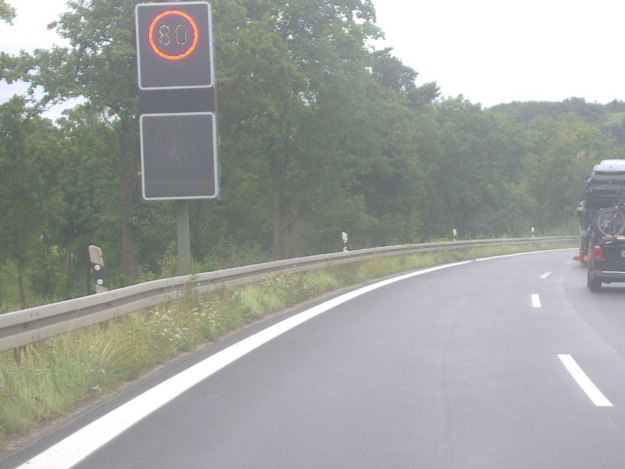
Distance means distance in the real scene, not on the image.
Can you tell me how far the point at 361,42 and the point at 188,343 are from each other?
155 feet

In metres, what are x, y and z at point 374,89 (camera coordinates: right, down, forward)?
(2.73, -6.30, 78.78)

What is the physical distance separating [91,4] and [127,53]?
1.72 metres

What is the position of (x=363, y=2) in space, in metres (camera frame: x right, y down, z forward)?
(1.91, -8.69, 67.99)

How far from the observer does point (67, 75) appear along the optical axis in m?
37.0

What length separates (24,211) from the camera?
71.4 metres

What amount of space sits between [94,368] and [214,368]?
3.11 metres

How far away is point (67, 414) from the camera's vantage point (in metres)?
13.7

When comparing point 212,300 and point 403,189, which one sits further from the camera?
point 403,189

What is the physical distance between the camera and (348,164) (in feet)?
225

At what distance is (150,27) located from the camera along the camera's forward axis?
3313 cm

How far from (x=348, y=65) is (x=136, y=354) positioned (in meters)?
47.5

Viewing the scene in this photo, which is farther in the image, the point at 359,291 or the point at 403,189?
the point at 403,189

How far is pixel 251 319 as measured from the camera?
995 inches

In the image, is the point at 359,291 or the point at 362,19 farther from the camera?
the point at 362,19

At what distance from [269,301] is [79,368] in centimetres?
1329

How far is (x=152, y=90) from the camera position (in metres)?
38.8

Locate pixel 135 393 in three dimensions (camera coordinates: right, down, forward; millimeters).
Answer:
(-1566, 1394, 15941)

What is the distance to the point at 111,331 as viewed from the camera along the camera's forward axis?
18.8 metres

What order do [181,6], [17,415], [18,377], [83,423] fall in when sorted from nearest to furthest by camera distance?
[17,415] → [83,423] → [18,377] → [181,6]

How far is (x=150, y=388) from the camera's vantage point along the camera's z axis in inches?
642

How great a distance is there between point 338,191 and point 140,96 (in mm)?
28408

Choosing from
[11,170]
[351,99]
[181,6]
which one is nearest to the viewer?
[181,6]
